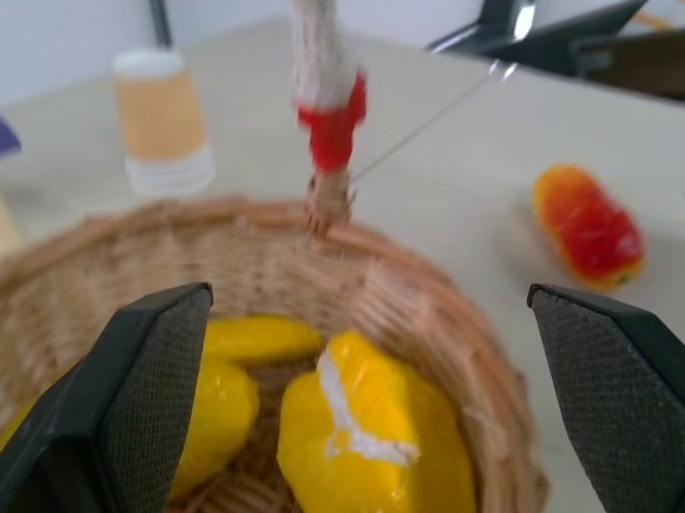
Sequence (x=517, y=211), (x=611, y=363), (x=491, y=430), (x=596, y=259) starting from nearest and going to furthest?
(x=611, y=363) → (x=491, y=430) → (x=596, y=259) → (x=517, y=211)

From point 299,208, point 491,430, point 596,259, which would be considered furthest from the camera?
point 596,259

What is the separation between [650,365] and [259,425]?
0.614ft

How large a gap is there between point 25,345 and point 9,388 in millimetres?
18

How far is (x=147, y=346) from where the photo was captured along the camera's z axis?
0.229 ft

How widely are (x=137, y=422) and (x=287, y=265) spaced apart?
16.8 cm

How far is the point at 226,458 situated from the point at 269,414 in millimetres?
33

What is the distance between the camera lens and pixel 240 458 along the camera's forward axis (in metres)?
0.214

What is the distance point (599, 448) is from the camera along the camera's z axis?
0.080 m

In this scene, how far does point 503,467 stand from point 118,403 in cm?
11.2

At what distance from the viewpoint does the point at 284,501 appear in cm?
20.2

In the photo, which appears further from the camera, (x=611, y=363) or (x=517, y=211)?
(x=517, y=211)

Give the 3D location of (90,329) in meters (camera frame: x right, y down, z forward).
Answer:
(-0.115, 0.033, 0.221)

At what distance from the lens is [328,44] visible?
0.153 metres

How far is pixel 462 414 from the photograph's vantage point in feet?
0.568

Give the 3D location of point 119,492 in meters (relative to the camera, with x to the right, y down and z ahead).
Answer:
(-0.029, 0.030, 0.062)

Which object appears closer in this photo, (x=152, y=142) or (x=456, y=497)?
(x=456, y=497)

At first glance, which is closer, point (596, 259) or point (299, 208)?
point (299, 208)

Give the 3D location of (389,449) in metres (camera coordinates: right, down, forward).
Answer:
(0.016, 0.064, 0.163)

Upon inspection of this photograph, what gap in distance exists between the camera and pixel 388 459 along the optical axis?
16.2 cm

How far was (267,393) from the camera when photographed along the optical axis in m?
0.237

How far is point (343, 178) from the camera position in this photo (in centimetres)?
19.6
